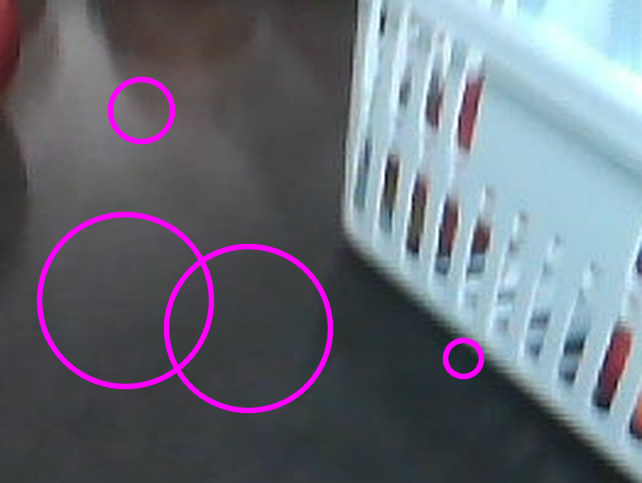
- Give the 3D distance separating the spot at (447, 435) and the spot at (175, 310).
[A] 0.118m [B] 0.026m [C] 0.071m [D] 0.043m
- A
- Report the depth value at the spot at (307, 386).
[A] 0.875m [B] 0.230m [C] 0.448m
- C
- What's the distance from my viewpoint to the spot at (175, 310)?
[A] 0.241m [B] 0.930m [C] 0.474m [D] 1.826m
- C
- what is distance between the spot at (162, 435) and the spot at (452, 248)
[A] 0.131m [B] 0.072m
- A
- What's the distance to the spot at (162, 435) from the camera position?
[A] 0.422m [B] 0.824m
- A
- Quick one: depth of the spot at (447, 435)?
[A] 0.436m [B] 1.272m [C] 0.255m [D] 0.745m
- A
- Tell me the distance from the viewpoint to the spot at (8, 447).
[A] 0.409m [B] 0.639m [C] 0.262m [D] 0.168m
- A
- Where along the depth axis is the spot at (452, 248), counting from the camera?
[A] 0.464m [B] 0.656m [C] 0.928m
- A
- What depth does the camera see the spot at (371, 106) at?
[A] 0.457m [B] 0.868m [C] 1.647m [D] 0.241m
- A
